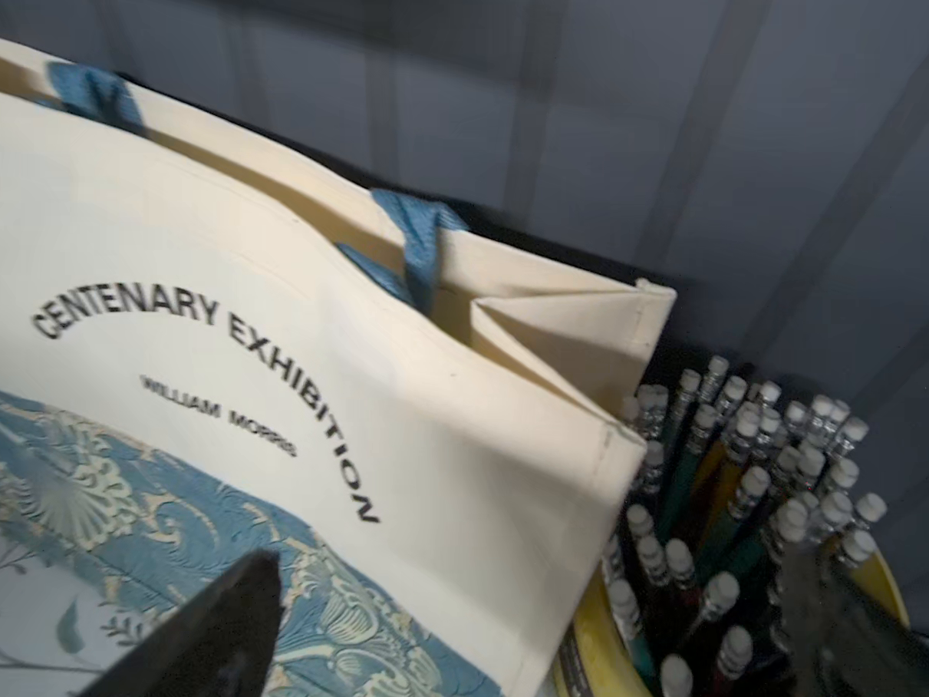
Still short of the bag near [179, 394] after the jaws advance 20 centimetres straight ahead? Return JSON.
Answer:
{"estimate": false}
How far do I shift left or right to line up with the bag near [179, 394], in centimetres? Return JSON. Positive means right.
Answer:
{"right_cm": -15.6}
